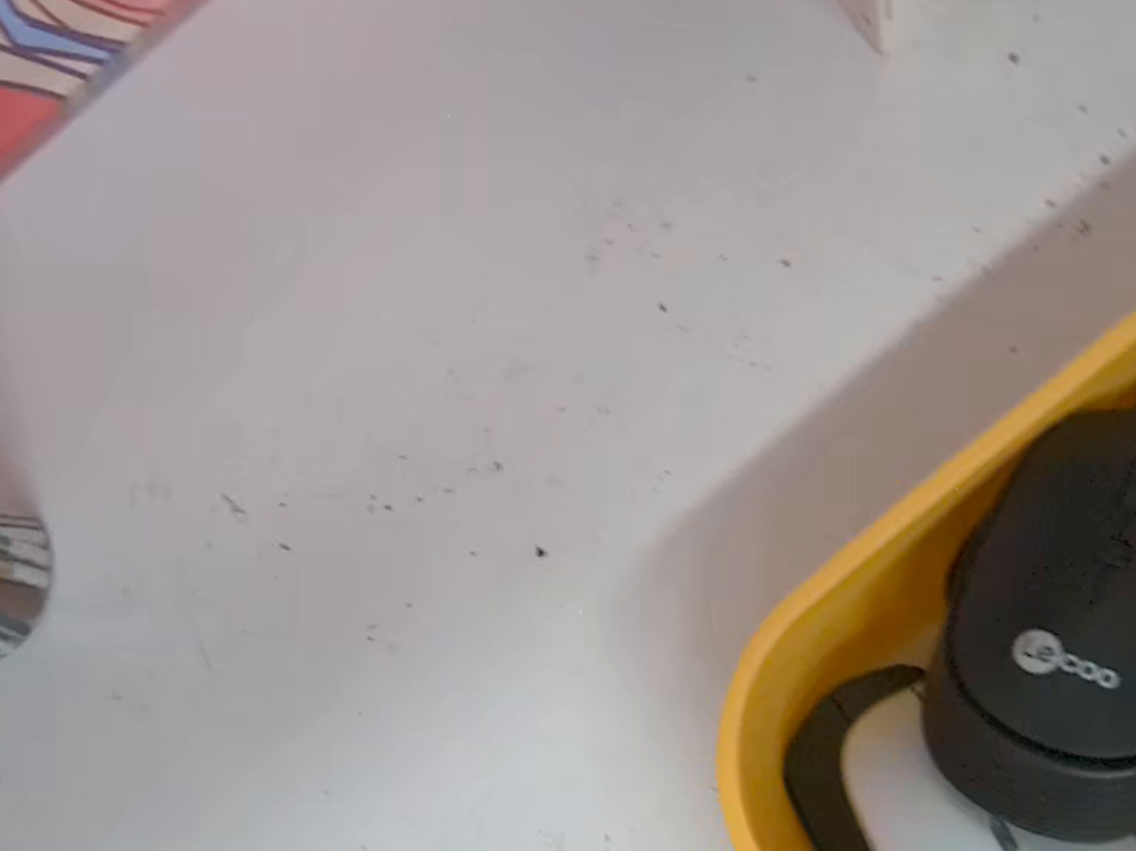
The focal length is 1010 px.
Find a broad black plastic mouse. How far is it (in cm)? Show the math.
Location: (1090, 652)
Opposite edges: (1071, 841), (1123, 411)
Span in the image = √((1123 - 1071)² + (841 - 411)²) = 433 px
Physical span ≈ 9.7 cm
Distance = focal length × physical span / span in the image = 1010 × 9.7 / 433 = 22.6 cm
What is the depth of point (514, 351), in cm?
36.7
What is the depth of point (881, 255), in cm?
32.5
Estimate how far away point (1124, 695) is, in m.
0.216
